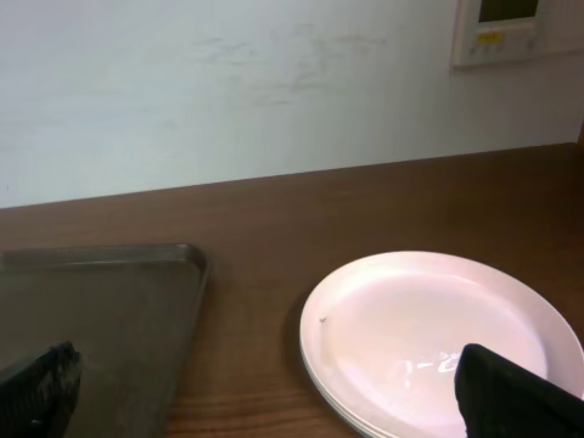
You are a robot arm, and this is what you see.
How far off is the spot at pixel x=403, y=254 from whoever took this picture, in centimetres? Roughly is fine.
36 cm
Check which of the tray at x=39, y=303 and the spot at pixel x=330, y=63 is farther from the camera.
The spot at pixel x=330, y=63
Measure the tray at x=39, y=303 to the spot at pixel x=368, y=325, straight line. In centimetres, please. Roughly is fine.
32 cm
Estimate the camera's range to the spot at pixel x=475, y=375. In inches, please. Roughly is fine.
4 in
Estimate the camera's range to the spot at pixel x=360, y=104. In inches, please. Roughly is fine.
24 in
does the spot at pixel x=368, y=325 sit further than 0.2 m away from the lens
Yes
